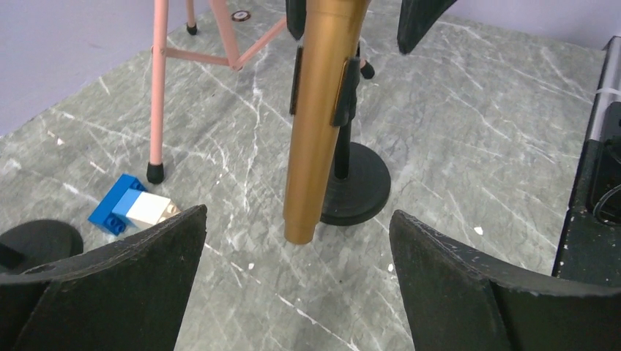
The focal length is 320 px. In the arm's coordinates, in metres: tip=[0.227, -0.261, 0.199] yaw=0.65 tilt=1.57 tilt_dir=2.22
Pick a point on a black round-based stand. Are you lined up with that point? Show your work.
Black round-based stand: at (360, 191)
Where the gripper would land if lowered straight down: (315, 321)
Gap right in the image: about 0.052 m
Gap up in the image: about 0.134 m
Image right, in the arm's axes = (cos(yaw), sin(yaw)) = (cos(0.65), sin(0.65)) = (0.796, 0.605)
Image up, in the arm's axes = (-sin(yaw), cos(yaw)) = (-0.605, 0.796)
Move = gap right * image right + gap up * image up = 0.052 * (0.796, 0.605) + 0.134 * (-0.605, 0.796) = (-0.040, 0.138) m
New position = tip + move = (0.227, -0.261) + (-0.040, 0.138) = (0.187, -0.123) m
Distance to move = sqrt((-0.040)^2 + 0.138^2) = 0.144 m
Lined up (within 0.02 m)? 0.144 >= 0.02, so no
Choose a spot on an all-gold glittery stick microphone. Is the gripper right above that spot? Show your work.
All-gold glittery stick microphone: at (319, 124)
Where the gripper would land if lowered straight down: (315, 321)
Gap right in the image: about 0.011 m
Gap up in the image: about 0.077 m
Image right, in the arm's axes = (cos(yaw), sin(yaw)) = (cos(0.65), sin(0.65)) = (0.796, 0.605)
Image up, in the arm's axes = (-sin(yaw), cos(yaw)) = (-0.605, 0.796)
Move = gap right * image right + gap up * image up = 0.011 * (0.796, 0.605) + 0.077 * (-0.605, 0.796) = (-0.038, 0.068) m
New position = tip + move = (0.227, -0.261) + (-0.038, 0.068) = (0.189, -0.193) m
Distance to move = sqrt((-0.038)^2 + 0.068^2) = 0.078 m
Lined up (within 0.02 m)? 0.078 >= 0.02, so no
